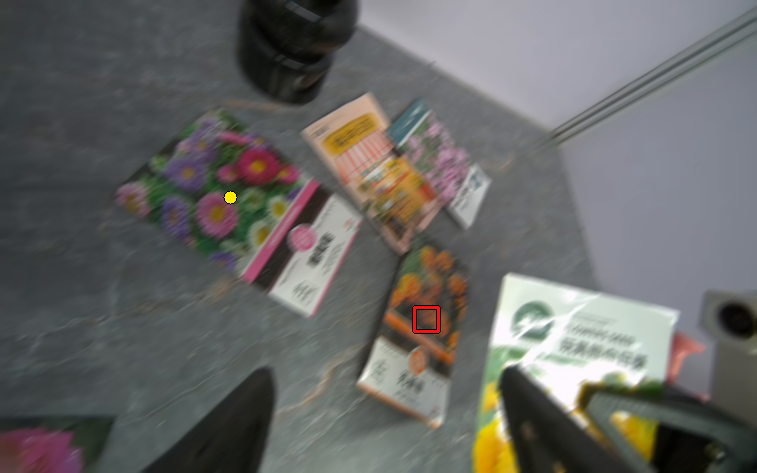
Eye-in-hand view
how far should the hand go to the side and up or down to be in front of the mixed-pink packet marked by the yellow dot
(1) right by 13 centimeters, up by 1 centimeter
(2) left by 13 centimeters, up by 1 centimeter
2

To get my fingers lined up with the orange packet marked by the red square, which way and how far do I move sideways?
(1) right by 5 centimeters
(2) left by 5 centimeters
1

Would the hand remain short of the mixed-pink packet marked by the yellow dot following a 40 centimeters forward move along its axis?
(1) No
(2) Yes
1

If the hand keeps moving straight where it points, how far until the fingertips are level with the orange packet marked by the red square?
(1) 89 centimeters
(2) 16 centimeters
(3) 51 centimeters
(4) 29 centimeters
2

